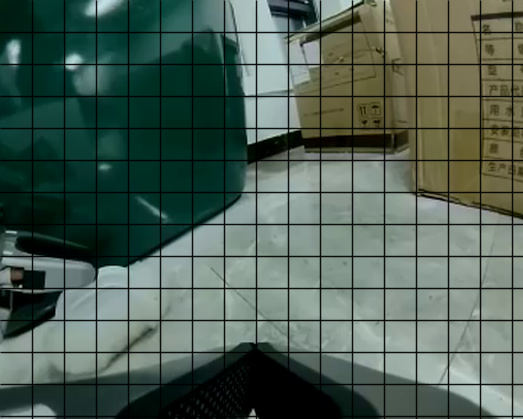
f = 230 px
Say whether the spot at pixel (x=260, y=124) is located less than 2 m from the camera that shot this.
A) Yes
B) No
A)
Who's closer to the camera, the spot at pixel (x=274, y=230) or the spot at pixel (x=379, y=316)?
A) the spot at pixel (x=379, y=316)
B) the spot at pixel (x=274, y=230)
A)
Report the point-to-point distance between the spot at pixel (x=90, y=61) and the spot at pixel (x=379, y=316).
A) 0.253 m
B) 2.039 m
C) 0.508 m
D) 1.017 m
C)
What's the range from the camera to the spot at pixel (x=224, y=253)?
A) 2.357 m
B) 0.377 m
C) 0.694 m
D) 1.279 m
B)
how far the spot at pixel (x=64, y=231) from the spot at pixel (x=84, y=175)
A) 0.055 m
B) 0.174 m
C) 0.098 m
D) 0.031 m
C)
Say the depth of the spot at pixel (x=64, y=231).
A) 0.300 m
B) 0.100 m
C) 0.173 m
A)
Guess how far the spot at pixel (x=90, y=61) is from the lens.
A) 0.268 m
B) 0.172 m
A)
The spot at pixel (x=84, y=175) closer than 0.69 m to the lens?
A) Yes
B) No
A)
